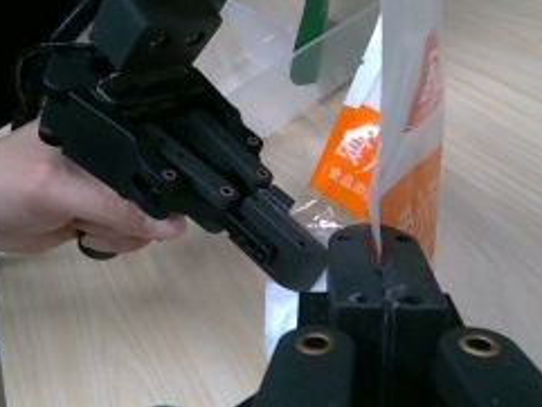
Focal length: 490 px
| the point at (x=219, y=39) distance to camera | 0.455 meters |
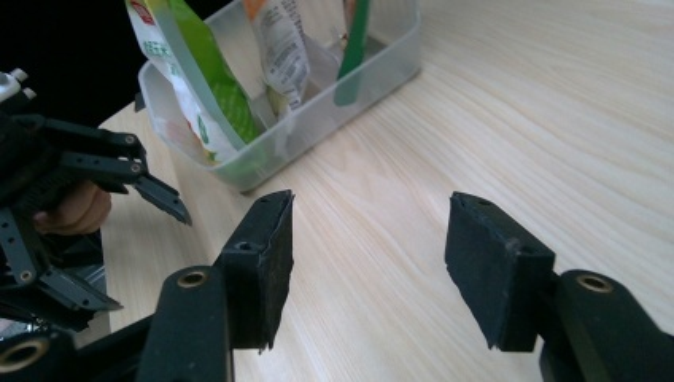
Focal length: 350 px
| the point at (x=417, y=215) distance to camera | 0.247 meters |
